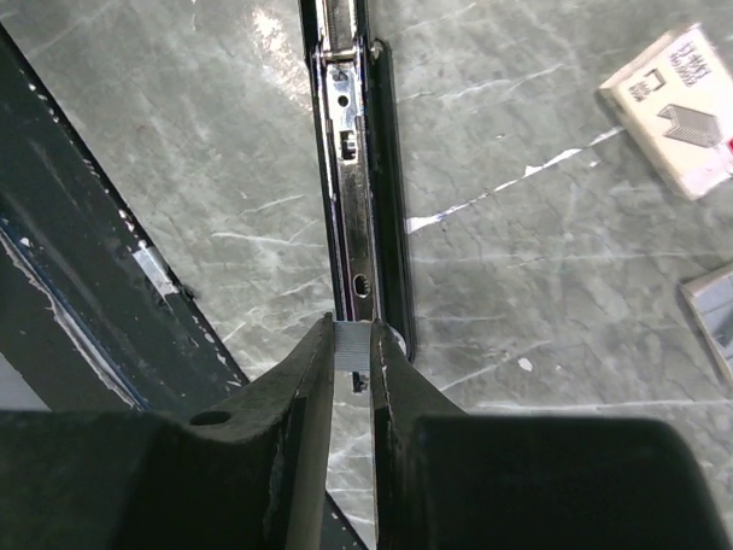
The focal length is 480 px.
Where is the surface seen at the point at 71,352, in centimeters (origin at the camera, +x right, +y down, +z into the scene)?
(-16.0, 4.2, 25.7)

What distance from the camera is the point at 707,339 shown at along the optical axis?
0.693ft

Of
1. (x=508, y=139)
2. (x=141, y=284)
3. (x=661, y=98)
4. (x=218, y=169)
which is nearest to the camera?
(x=661, y=98)

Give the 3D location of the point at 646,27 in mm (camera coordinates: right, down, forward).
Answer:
(102, -90, 170)

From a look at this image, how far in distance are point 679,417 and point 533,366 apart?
0.249 feet

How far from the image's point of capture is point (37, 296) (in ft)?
0.806

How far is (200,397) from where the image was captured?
261 millimetres

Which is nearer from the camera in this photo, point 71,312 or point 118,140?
point 118,140

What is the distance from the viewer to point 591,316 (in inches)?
8.43

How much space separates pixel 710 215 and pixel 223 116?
207mm

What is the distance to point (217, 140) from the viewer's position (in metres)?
0.208

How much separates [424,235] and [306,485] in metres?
0.142

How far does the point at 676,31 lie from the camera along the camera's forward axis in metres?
0.166

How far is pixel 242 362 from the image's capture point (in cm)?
25.0

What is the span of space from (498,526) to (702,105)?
18.7cm

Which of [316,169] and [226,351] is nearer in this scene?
[316,169]

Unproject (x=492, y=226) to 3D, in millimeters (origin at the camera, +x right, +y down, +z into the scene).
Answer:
(54, -21, 205)

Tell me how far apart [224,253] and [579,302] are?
0.166 metres

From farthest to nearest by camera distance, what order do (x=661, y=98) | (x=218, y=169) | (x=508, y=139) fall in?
(x=218, y=169) > (x=508, y=139) > (x=661, y=98)

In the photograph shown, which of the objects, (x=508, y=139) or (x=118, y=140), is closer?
(x=508, y=139)

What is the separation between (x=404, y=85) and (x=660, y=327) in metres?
0.155

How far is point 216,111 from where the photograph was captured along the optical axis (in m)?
0.203

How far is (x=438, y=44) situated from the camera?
0.182 m
